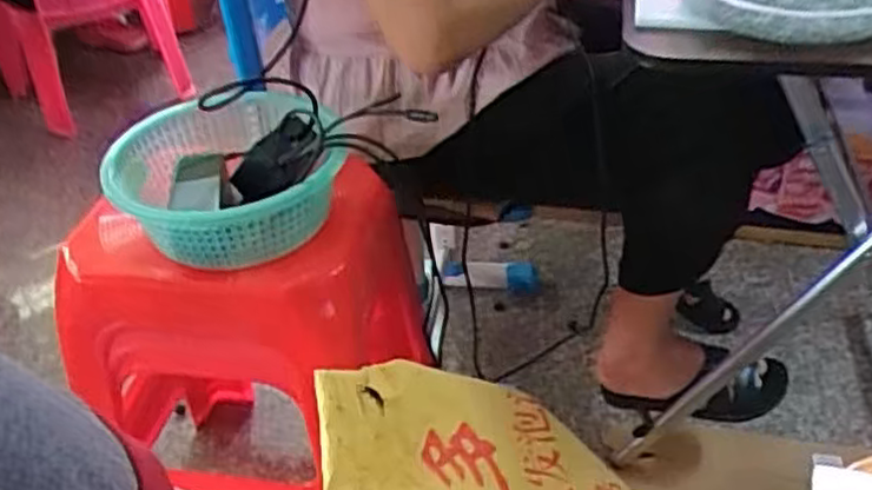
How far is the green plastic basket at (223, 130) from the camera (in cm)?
88.7
